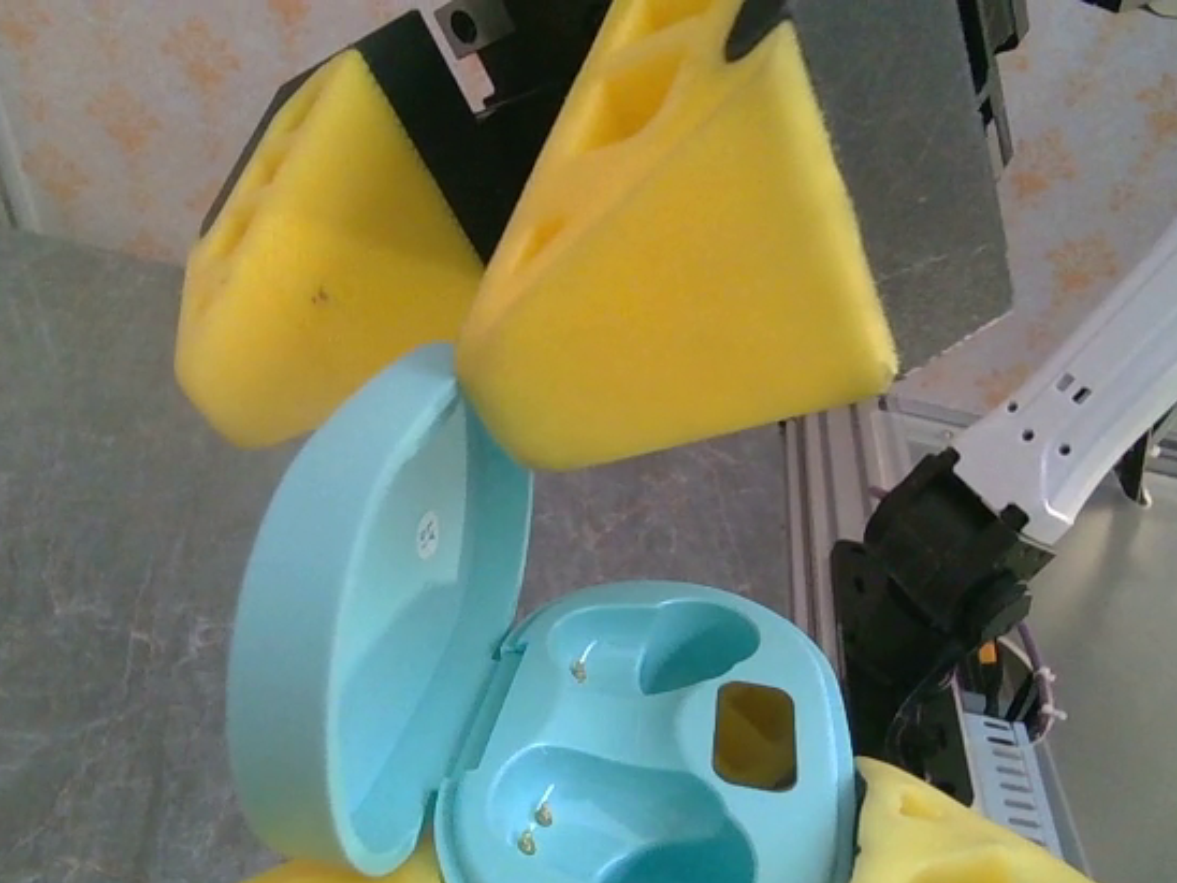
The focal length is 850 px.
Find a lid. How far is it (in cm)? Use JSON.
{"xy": [383, 581], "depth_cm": 8.3}
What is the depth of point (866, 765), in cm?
8.7
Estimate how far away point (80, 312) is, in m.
0.637
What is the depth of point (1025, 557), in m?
0.419
